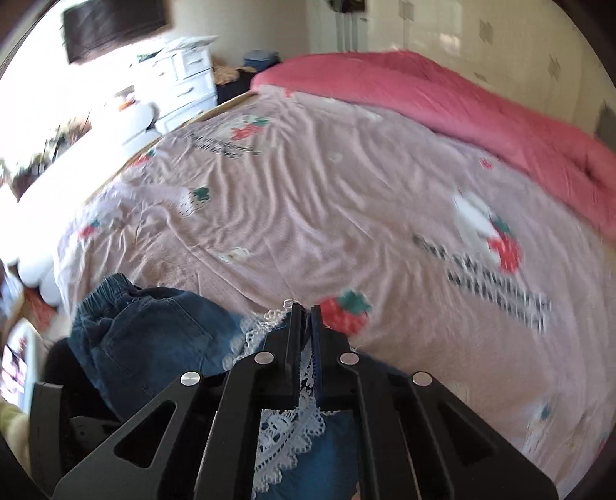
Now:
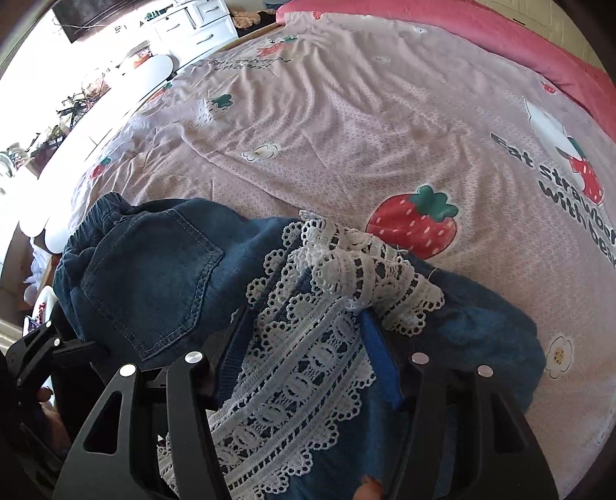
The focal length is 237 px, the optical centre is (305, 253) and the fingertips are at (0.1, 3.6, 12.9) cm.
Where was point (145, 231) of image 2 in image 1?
[152, 314]
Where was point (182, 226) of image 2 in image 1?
[181, 313]
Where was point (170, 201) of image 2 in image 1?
[167, 289]
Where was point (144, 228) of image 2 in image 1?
[152, 311]
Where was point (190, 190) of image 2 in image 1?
[180, 279]
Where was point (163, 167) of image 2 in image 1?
[154, 250]
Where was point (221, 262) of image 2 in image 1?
[211, 343]
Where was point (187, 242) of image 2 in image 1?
[185, 326]
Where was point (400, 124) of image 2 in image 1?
[337, 237]
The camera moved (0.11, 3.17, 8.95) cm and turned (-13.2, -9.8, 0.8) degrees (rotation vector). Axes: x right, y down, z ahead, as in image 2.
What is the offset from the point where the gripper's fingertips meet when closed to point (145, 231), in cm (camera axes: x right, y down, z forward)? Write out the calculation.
Match in image 1: (152, 314)
Lens distortion: too large to triangulate
Depth by eye: about 15.3 cm
Right of the camera: about -12.5 cm
Down from the camera: about -1.7 cm
Offset = (right, down, depth) - fingertips = (-12.5, -1.7, 15.3) - (0.1, 3.6, 12.9) = (-12.6, -5.3, 2.4) cm
Between the fingers? no
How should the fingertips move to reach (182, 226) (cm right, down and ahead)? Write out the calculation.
Match in image 1: (181, 313)
Lens distortion: too large to triangulate
Depth by eye: about 15.9 cm
Right of the camera: about -9.2 cm
Down from the camera: about -2.0 cm
Offset = (right, down, depth) - fingertips = (-9.2, -2.0, 15.9) - (0.1, 3.6, 12.9) = (-9.3, -5.6, 3.0) cm
Between the fingers? no
